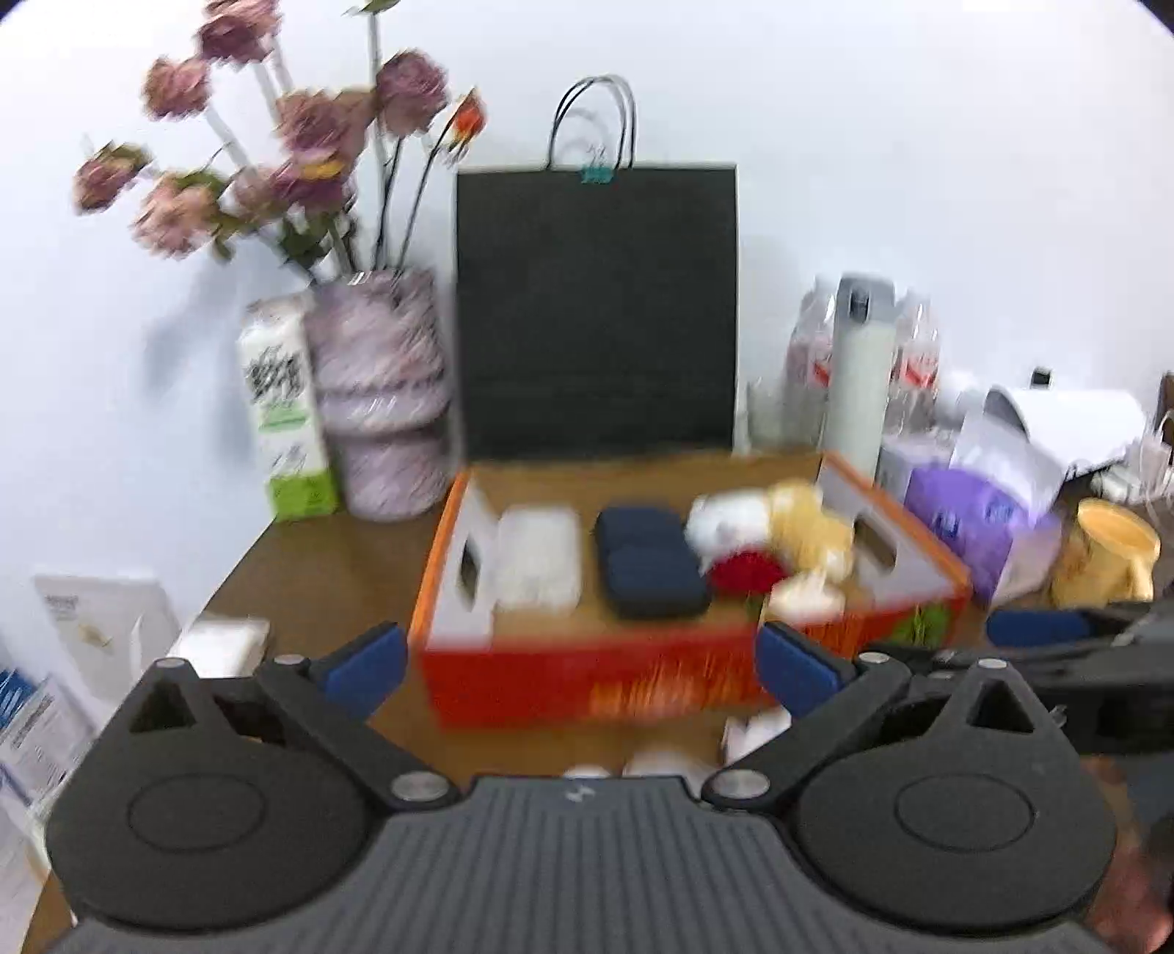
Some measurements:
### I'm curious, is the navy case at (x=650, y=562) narrower than 4 cm?
1. No
2. Yes
1

### In the wrist camera's frame, what's the left/right, up/down and forward/back translation from the box at (x=588, y=683) to the navy case at (x=650, y=562)?
1. right by 4.5 cm / up by 4.7 cm / forward by 11.8 cm
2. left by 4.5 cm / down by 4.7 cm / forward by 11.8 cm
3. left by 4.5 cm / up by 4.7 cm / forward by 11.8 cm
4. right by 4.5 cm / down by 4.7 cm / forward by 11.8 cm
1

